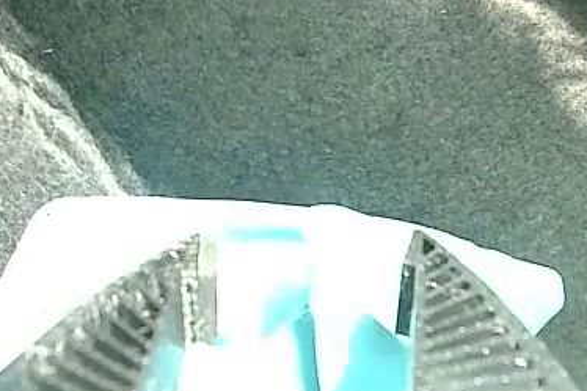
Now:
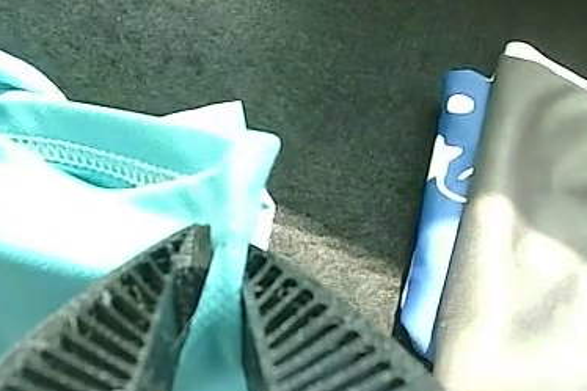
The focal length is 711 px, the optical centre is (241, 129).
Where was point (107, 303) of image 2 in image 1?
on the gripper
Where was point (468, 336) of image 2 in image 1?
out of view
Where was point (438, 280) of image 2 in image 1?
out of view
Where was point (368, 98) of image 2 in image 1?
out of view
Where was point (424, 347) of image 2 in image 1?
out of view
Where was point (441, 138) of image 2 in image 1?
out of view
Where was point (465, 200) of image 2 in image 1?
out of view
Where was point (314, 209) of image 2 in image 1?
out of view
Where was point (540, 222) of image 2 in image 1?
out of view
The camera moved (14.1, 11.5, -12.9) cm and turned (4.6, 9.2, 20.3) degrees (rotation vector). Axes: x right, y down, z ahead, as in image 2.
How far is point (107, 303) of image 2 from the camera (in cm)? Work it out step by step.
Same point in image 1: it moves with the camera, so can't triangulate
Depth ≈ 10.9 cm
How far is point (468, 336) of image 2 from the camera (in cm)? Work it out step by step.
Same point in image 1: out of view, so can't triangulate
Depth ≈ 26.5 cm
